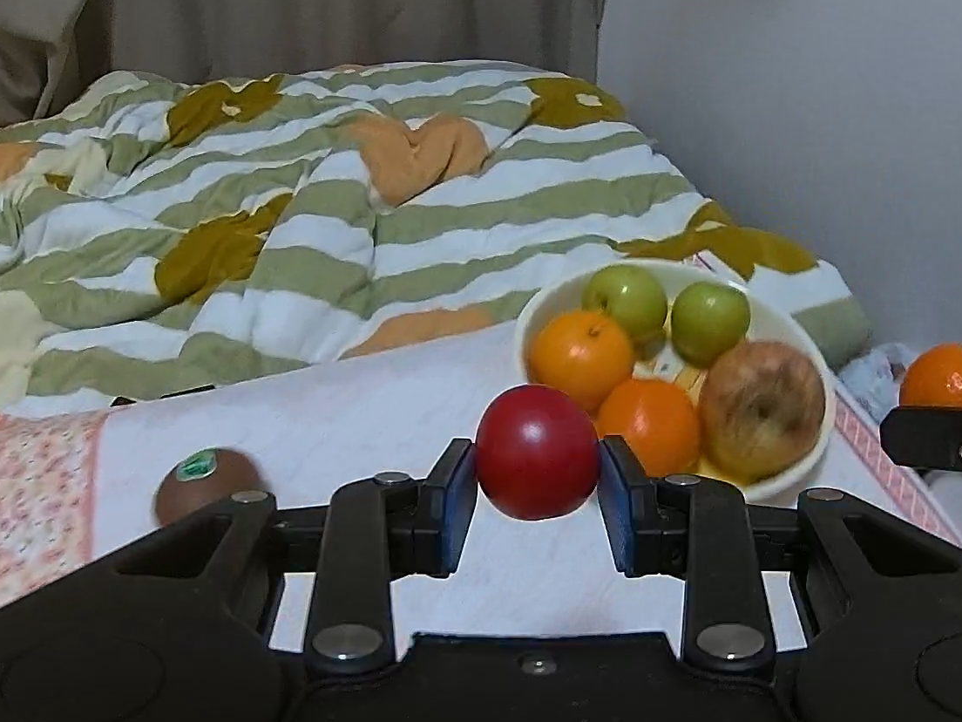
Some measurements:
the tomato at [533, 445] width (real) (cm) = 3
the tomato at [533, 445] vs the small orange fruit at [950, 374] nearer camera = tomato
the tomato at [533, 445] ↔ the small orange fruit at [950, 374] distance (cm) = 13
